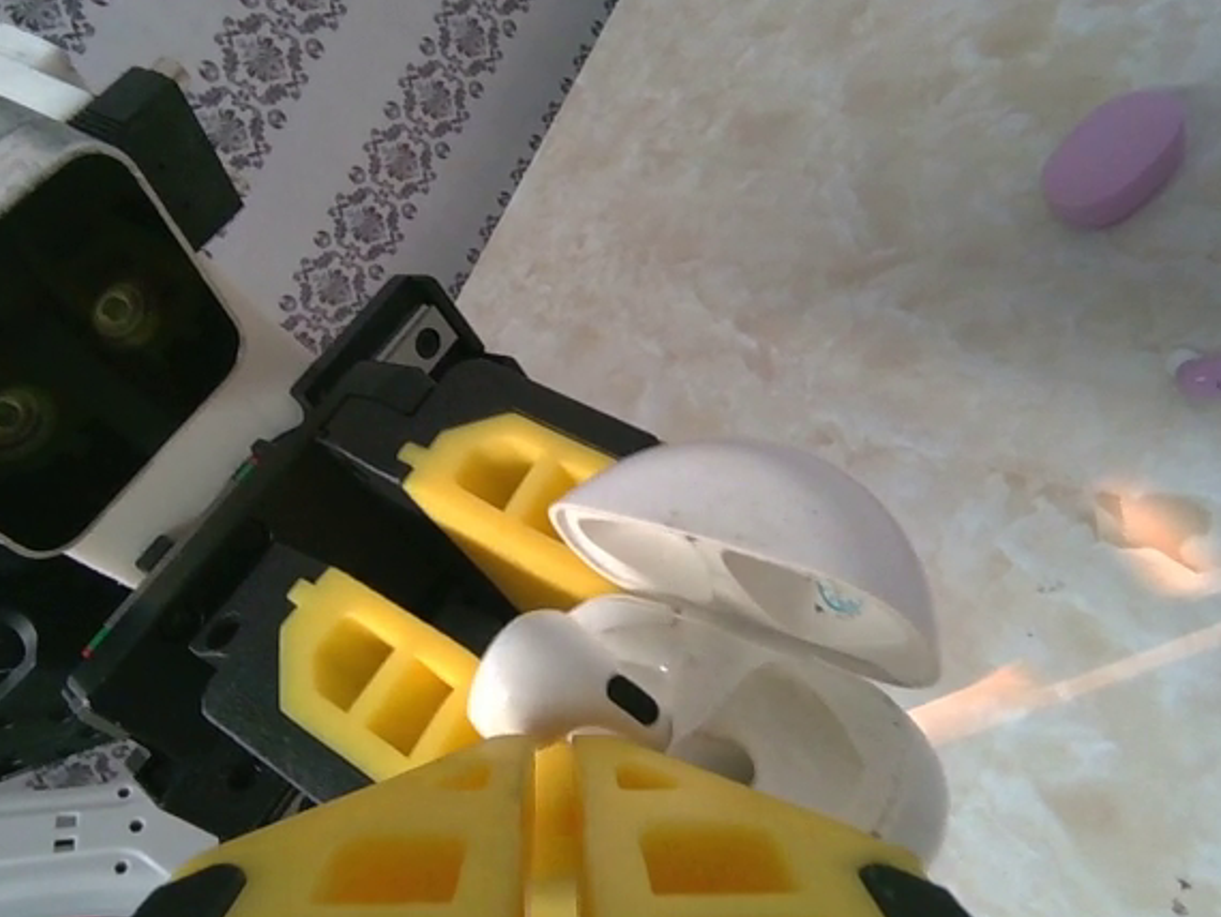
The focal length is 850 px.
The distance from the camera to the earbud at 545,682 is 9.3 cm.
Measured end to end, the case lid is approximately 3.8 cm.
Along the camera's viewing axis, the small lilac oval pebble at 1121,153 is 36.4 cm out.
The case lid is at a depth of 8.2 cm.
